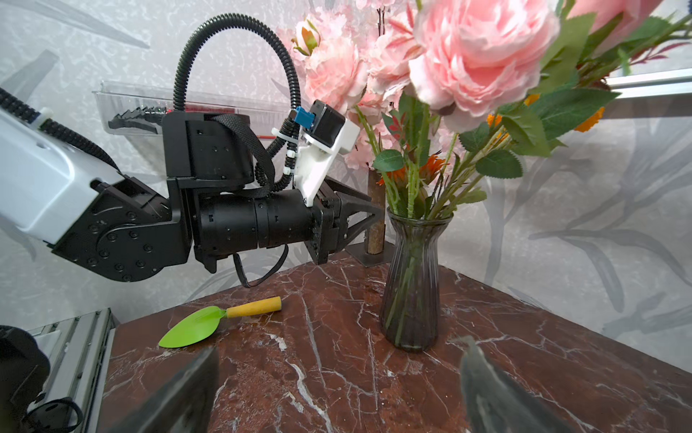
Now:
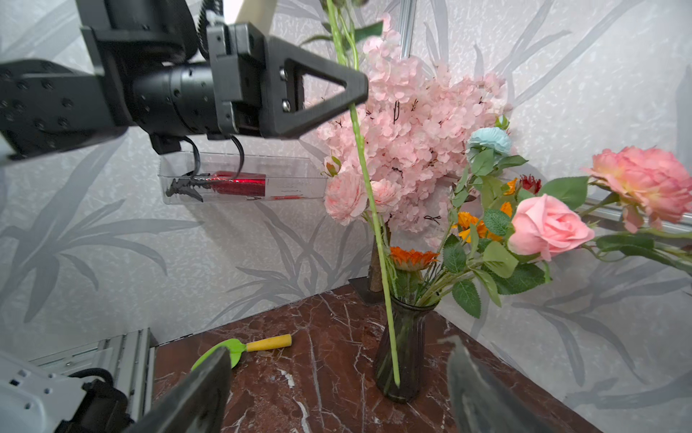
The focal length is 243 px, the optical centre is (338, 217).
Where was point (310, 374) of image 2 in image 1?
[305, 335]
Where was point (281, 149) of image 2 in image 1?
[254, 91]
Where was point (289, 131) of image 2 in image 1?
moved
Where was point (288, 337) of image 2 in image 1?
[276, 299]
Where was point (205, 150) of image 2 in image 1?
[161, 86]
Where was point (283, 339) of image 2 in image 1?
[270, 302]
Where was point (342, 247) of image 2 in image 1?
hidden
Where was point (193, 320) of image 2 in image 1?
[165, 298]
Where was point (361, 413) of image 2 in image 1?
[370, 368]
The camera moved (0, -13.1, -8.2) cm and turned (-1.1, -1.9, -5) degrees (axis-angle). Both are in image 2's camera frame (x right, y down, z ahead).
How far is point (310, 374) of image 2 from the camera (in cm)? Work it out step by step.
In image 1: (305, 335)
Lens distortion: small, but non-square pixels can throw off triangulation
Depth: about 52.3 cm
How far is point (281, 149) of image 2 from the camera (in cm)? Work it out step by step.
In image 1: (254, 91)
Lens distortion: small, but non-square pixels can throw off triangulation
Depth: about 65.6 cm
